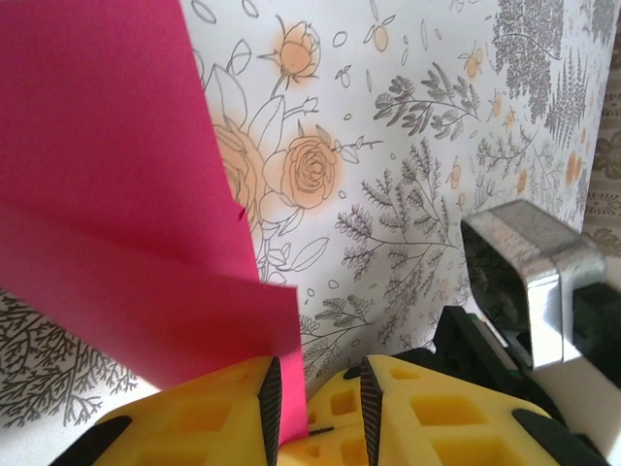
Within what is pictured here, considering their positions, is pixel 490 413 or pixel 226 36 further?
pixel 226 36

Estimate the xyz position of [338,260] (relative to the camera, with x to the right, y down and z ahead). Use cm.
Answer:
(1.0, 1.1, 15.6)

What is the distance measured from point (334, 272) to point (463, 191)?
12.1 cm

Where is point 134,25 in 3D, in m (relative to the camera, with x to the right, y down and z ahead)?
(-0.037, -0.043, 0.077)

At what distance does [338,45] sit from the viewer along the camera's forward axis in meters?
0.136

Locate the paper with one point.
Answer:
(107, 193)

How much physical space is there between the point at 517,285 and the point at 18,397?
12.8 cm

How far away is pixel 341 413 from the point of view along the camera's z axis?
0.494 ft

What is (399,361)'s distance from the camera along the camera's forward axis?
83mm

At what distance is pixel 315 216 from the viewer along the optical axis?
142 mm

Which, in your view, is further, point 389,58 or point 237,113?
point 389,58

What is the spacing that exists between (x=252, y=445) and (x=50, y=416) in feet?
0.189

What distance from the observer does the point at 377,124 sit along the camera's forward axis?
0.160 meters

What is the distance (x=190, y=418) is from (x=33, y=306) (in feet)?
0.144

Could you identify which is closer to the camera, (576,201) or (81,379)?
(81,379)

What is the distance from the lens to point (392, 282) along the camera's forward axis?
190mm

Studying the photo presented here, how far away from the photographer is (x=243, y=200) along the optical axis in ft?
0.387

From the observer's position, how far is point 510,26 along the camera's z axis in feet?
0.805
